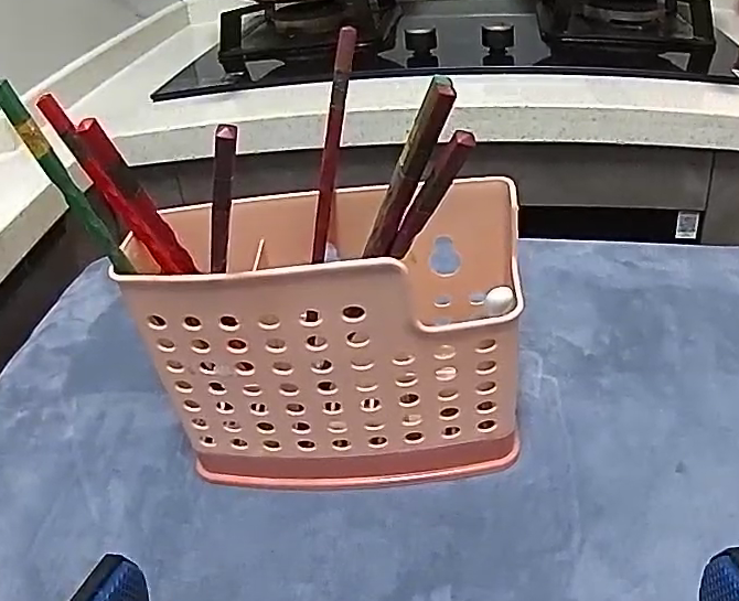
The camera depth at pixel (288,510) is 35.8 cm.
The distance separating pixel (288,510) and pixel (350,282) is roughly 14.7 cm.
The z-distance from the camera to pixel (536,293) is 48.1 cm.
The depth offset of pixel (83,561) relative to pixel (350,282) is 5.9 cm.
Pixel (131,163) lies at roughly 74.7 cm from the camera.
The estimated depth of pixel (298,476) from the camera is 36.9 cm.
In this image, the depth of pixel (247,577) is roughly 32.5 cm.
